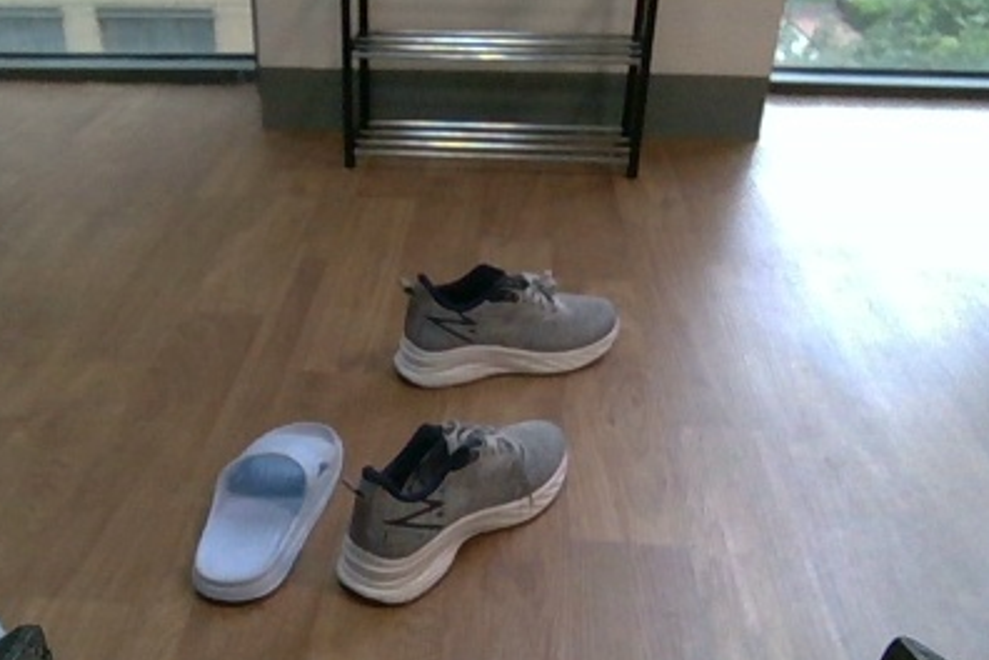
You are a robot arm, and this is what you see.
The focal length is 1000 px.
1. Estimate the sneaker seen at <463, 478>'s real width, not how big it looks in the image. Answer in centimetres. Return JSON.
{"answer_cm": 9.8}
